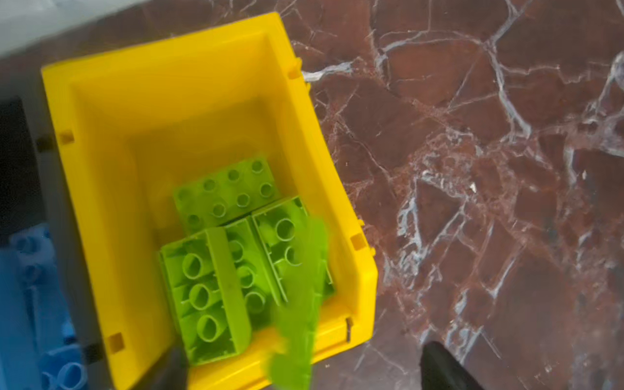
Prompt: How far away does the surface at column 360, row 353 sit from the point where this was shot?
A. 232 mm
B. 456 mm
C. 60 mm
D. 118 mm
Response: A.

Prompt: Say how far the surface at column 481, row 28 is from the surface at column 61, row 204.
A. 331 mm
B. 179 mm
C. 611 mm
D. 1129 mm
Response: A.

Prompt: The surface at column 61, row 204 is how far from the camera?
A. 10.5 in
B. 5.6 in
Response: B.

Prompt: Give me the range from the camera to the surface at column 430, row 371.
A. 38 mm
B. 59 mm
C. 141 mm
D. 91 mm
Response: D.

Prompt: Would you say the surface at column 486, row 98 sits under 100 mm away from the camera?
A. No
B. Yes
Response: A.

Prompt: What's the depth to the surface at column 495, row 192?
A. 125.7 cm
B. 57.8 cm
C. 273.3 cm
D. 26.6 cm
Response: D.

